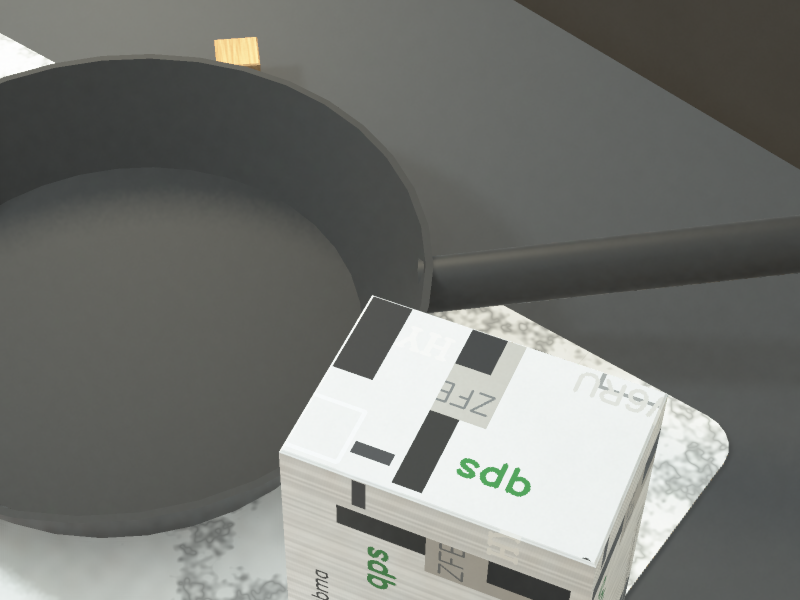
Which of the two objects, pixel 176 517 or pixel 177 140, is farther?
pixel 177 140

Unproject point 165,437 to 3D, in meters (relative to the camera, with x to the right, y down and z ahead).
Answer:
(-0.089, 0.052, 0.645)

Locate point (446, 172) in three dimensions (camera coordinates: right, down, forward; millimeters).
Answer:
(20, -56, 750)

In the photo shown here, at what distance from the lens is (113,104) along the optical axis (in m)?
0.73

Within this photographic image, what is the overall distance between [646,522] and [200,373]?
0.18m

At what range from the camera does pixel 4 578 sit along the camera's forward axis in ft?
1.99

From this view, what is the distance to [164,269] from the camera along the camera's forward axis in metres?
0.70

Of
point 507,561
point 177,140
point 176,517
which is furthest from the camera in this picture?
point 177,140

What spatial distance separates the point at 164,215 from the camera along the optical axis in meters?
0.72

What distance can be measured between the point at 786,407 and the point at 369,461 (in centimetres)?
26.9

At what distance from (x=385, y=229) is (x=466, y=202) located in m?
0.06

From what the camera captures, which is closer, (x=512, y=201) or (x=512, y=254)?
(x=512, y=254)

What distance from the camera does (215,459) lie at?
0.64 meters

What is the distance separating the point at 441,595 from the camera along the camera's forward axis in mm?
469

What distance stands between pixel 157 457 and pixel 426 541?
21.0 cm

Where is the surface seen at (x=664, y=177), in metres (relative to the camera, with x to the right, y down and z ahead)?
(0.116, -0.054, 0.750)

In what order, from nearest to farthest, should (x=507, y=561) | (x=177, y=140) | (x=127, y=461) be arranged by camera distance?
1. (x=507, y=561)
2. (x=127, y=461)
3. (x=177, y=140)

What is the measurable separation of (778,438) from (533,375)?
8.59 inches

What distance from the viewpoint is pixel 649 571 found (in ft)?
2.02

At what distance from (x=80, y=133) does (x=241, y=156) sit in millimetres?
70

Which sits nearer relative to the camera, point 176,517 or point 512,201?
point 176,517

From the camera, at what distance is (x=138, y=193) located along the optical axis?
731 millimetres

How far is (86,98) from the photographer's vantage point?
729 mm
